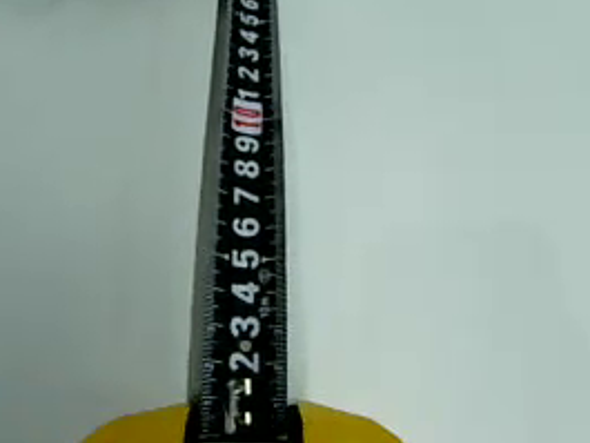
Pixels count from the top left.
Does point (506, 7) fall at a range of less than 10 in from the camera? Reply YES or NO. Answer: YES
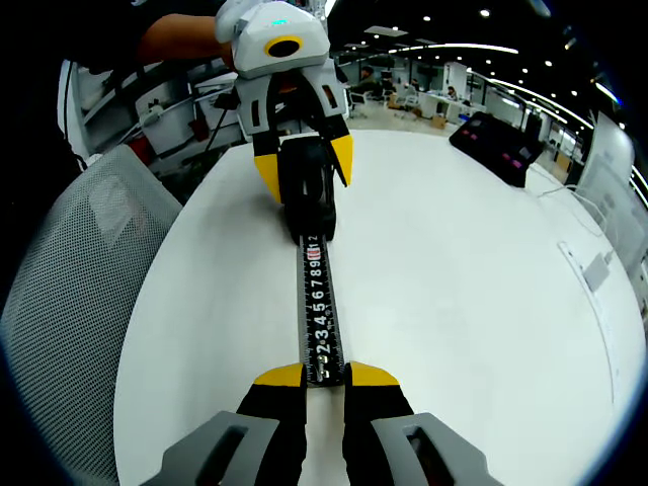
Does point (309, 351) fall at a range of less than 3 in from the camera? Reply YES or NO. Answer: NO
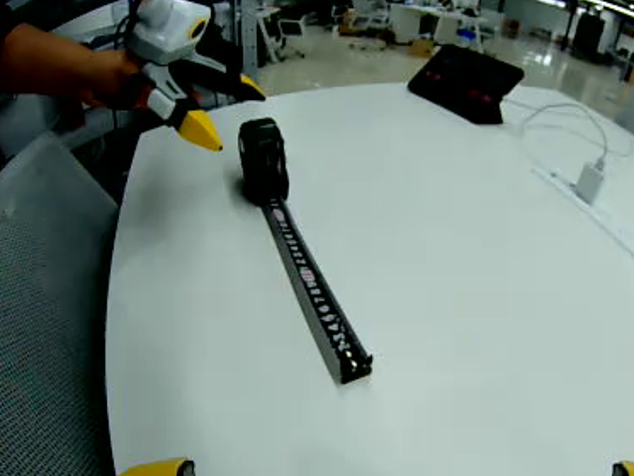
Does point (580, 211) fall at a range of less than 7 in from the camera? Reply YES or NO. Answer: NO
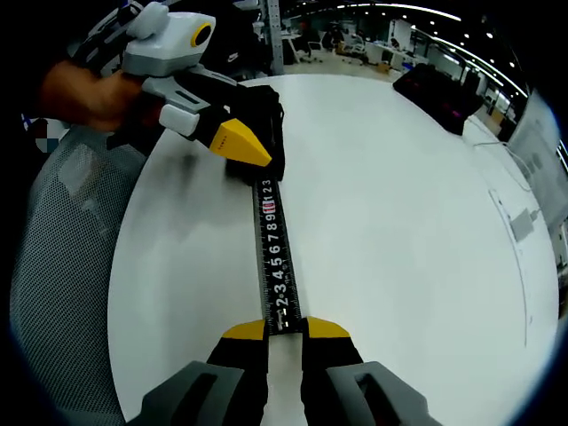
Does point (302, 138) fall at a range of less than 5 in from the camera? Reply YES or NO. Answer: NO
